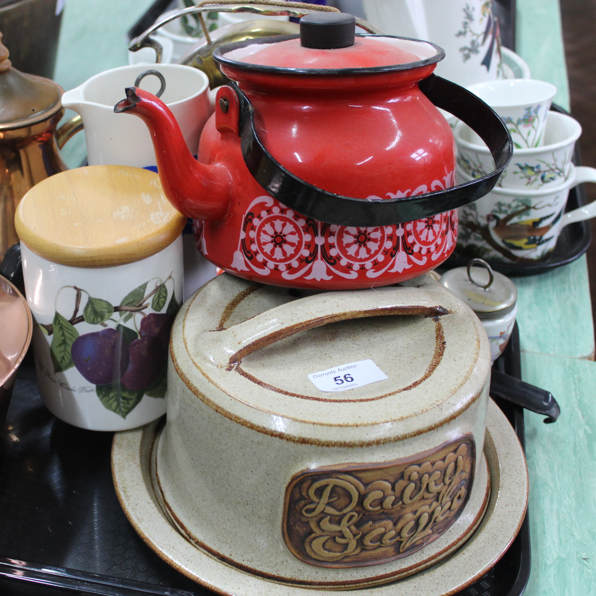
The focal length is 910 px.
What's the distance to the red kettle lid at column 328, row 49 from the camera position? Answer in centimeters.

54.2 cm

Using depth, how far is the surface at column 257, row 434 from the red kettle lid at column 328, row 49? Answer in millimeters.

233 mm

